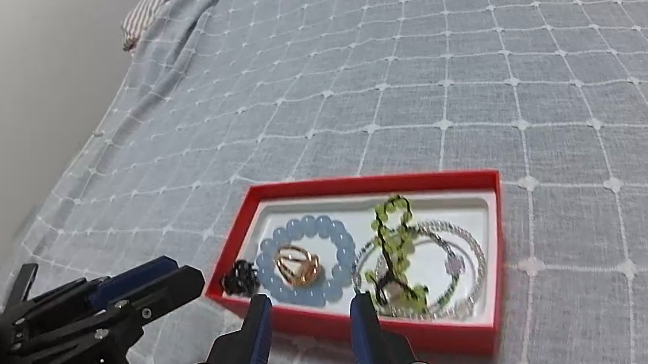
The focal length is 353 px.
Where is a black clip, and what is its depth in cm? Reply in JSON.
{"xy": [239, 277], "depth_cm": 22.6}
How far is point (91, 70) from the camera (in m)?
1.443
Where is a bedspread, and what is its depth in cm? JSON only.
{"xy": [439, 86], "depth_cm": 34.6}
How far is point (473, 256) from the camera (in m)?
0.183
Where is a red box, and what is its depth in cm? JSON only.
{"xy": [314, 323], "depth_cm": 19.8}
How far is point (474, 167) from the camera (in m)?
0.262
